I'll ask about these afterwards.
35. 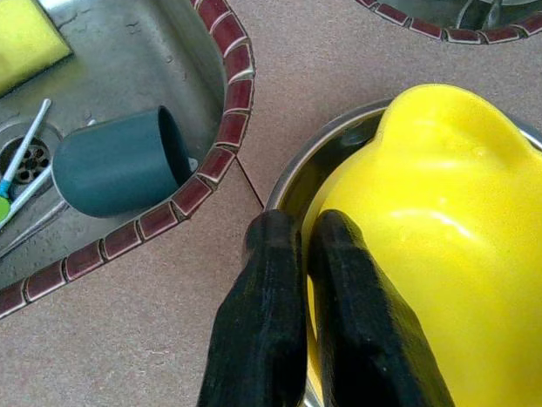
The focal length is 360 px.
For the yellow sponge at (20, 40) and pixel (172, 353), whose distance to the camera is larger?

The yellow sponge at (20, 40)

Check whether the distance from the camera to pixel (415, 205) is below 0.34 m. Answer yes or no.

Yes

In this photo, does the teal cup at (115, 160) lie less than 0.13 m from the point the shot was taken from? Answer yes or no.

No

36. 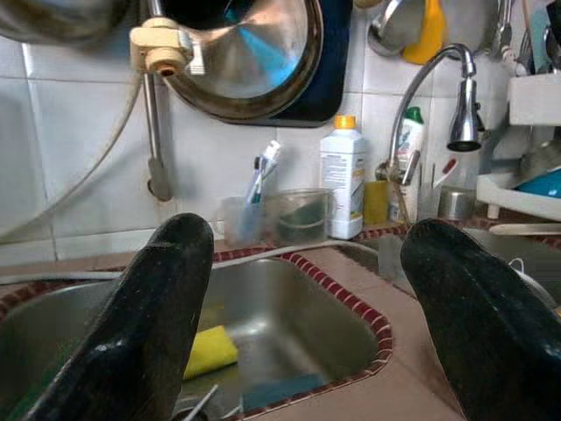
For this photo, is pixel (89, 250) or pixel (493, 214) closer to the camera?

Pixel (89, 250)

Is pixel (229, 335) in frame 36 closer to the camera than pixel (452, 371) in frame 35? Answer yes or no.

No

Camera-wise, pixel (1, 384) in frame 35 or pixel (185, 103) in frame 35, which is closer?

Pixel (1, 384) in frame 35

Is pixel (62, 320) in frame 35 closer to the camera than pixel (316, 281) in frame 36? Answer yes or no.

Yes

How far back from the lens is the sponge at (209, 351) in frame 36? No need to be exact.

0.52 m

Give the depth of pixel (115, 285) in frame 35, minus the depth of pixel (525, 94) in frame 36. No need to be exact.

-0.52 m

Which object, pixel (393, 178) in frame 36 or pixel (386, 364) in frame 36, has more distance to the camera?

Pixel (393, 178) in frame 36

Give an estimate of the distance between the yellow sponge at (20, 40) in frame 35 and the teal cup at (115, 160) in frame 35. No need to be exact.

0.19 m

